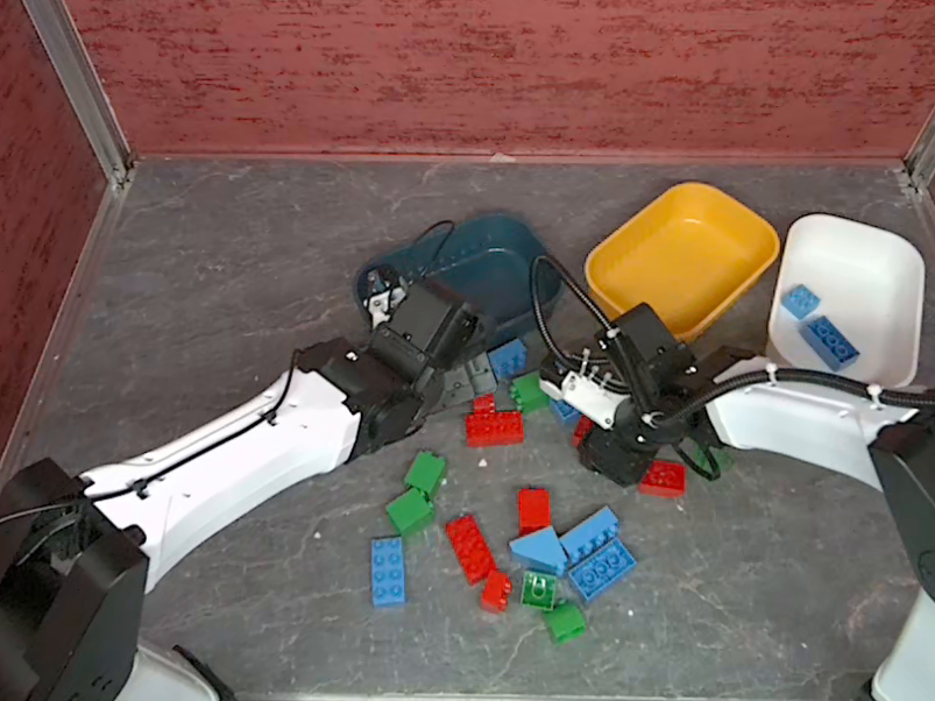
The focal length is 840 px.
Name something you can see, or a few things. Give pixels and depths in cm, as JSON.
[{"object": "green lego near teal bin", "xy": [525, 395], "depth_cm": 97.4}, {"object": "red lego", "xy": [667, 480], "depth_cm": 91.7}, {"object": "blue lego near white bin", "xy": [820, 333], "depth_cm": 102.9}, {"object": "red lego flat near bin", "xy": [488, 425], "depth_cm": 95.5}, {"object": "small blue lego", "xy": [799, 299], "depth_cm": 106.2}, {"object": "blue lego near teal bin", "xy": [509, 360], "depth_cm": 100.3}]
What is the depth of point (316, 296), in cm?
109.0
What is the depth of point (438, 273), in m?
1.112
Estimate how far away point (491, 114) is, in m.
1.203
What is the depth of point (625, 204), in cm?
120.4
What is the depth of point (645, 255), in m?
1.118
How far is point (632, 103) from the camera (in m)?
1.188
